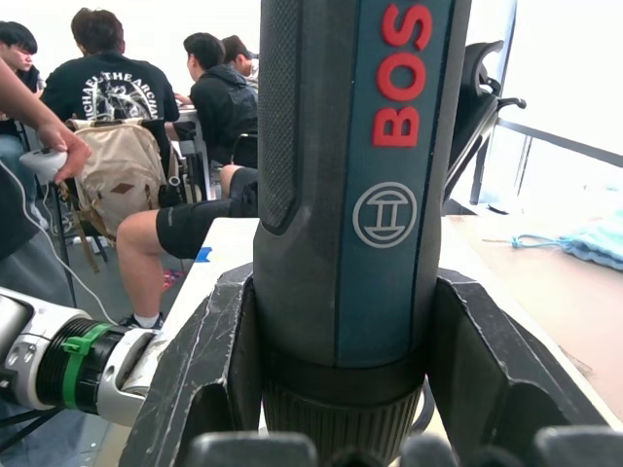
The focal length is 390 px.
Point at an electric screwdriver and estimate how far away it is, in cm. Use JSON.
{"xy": [360, 82], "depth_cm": 5.8}
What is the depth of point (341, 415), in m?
0.075
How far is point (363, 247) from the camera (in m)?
0.064
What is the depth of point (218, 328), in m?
0.064
